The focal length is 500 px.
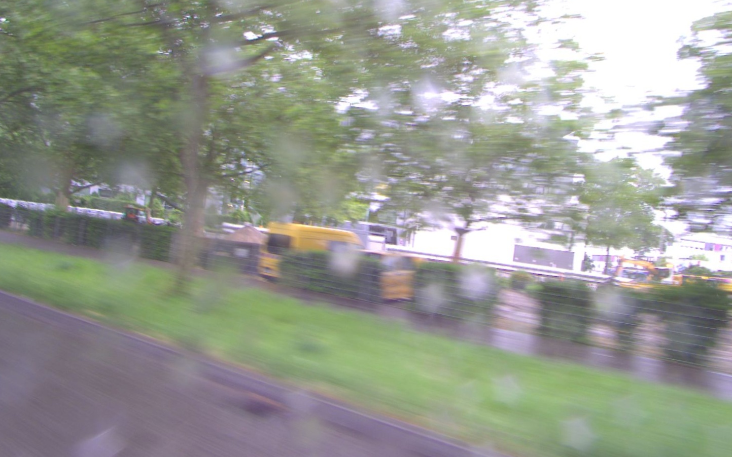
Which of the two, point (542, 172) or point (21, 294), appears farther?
point (542, 172)

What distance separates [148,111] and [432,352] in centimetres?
1681

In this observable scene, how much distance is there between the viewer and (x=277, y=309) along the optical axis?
9617 mm

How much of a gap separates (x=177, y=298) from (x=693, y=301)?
10703mm

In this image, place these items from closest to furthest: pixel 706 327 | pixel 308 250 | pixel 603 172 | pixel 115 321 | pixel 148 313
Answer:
pixel 115 321 → pixel 148 313 → pixel 706 327 → pixel 603 172 → pixel 308 250

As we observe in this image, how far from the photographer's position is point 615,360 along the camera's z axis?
33.4 ft

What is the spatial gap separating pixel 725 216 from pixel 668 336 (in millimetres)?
6661

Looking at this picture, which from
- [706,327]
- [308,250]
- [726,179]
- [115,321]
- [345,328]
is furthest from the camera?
[308,250]

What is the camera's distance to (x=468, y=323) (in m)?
13.5

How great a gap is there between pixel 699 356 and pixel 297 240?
532 inches

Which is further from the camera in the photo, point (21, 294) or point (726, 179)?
point (726, 179)

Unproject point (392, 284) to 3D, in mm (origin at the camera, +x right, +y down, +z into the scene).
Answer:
(1019, 2047, 18838)

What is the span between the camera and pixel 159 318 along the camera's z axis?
733 centimetres

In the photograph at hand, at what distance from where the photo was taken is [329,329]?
8.73 metres

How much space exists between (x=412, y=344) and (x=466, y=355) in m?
1.30

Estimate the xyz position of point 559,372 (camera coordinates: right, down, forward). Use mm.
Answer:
(3022, 2164, 7474)

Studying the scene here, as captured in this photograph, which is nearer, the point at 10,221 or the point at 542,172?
the point at 542,172

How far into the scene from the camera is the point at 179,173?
25873mm

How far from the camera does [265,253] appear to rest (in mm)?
20024

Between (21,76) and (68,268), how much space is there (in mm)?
9283

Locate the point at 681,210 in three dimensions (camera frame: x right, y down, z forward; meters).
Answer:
(9.20, -0.51, 14.03)

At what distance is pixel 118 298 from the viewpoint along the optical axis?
819cm

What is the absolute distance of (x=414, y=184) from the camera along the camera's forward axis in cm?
2084
